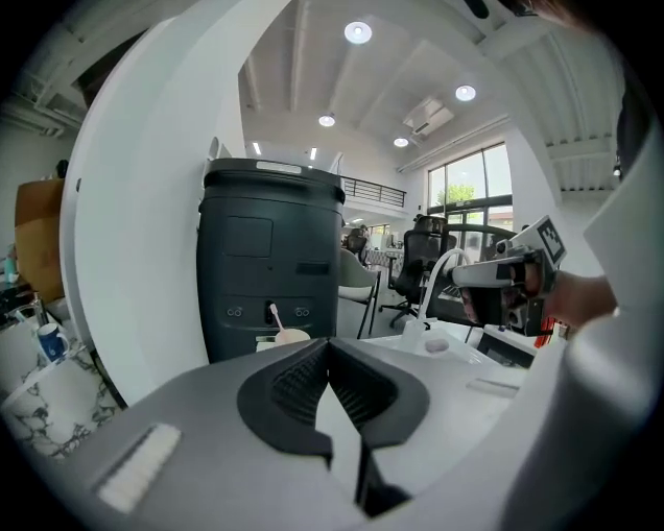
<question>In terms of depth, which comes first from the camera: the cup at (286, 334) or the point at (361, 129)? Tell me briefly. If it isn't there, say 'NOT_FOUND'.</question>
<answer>I'd say the cup at (286, 334).</answer>
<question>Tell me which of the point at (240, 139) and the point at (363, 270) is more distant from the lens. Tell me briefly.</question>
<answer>The point at (240, 139) is farther.</answer>
